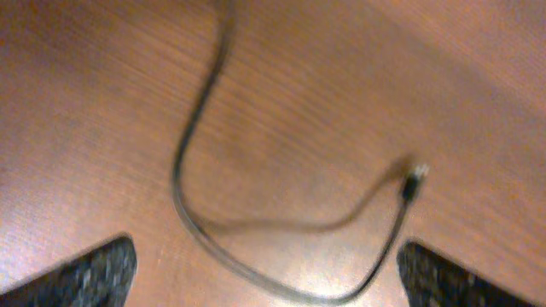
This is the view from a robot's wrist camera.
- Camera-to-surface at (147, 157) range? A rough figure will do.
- 15 cm.
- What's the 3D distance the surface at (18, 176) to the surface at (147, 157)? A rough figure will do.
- 7 cm.
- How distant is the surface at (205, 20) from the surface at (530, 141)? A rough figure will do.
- 22 cm.
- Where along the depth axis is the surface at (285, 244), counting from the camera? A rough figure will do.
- 17 cm.
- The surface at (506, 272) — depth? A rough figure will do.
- 19 cm.
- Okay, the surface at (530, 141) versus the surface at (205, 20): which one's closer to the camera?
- The surface at (205, 20).
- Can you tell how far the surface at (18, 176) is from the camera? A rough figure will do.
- 15 cm.
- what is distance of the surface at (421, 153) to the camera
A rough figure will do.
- 17 cm.
